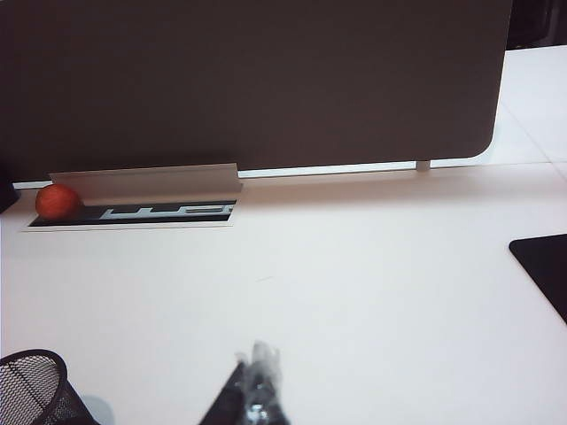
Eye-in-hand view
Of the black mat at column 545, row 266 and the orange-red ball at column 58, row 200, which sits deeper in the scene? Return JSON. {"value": "orange-red ball"}
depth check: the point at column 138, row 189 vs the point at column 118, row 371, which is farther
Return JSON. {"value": "point at column 138, row 189"}
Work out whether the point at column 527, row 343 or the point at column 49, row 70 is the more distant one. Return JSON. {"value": "point at column 49, row 70"}
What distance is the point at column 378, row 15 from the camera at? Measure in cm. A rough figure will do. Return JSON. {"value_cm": 56}
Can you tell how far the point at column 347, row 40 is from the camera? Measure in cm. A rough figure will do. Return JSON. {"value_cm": 59}
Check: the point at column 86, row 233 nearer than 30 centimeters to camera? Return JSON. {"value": false}
